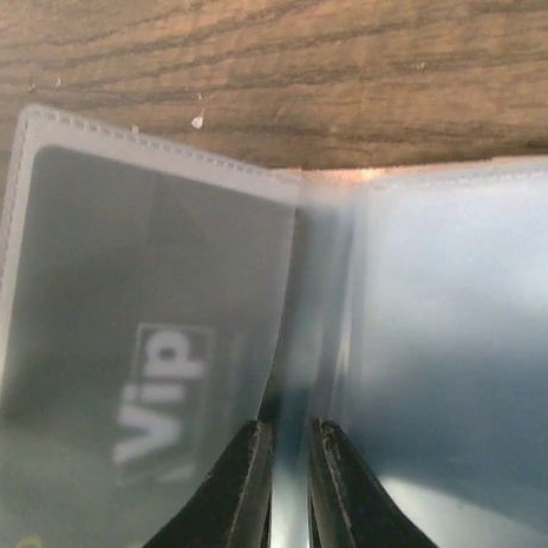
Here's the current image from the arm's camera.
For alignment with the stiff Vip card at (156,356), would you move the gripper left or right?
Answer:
Going by the photo, left.
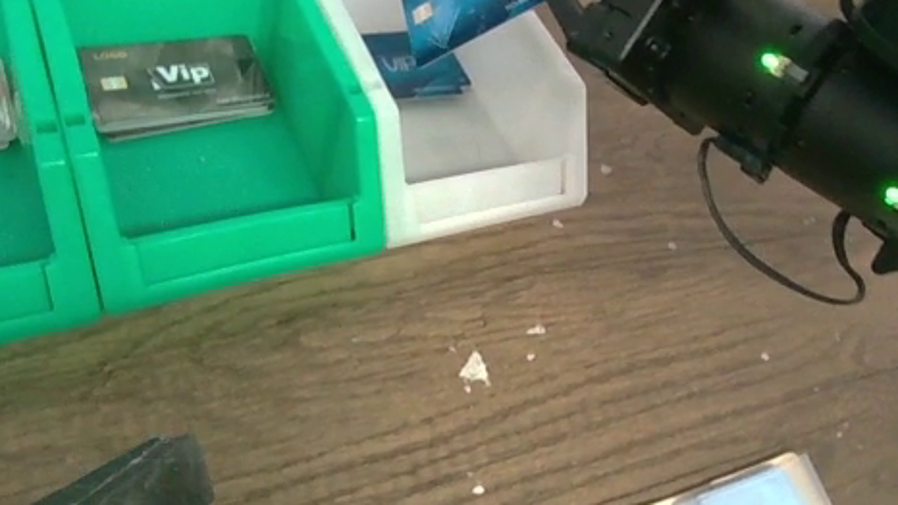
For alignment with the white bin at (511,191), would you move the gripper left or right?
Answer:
Going by the photo, left.
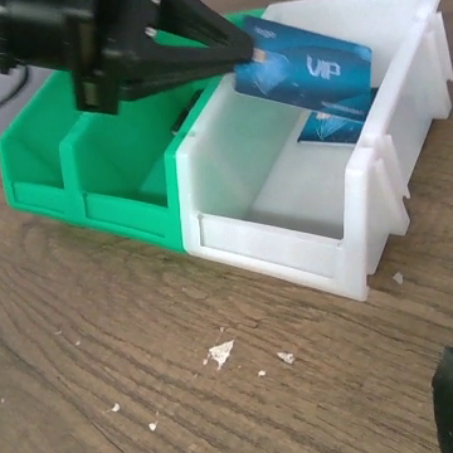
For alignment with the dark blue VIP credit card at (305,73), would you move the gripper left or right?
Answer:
Going by the photo, right.
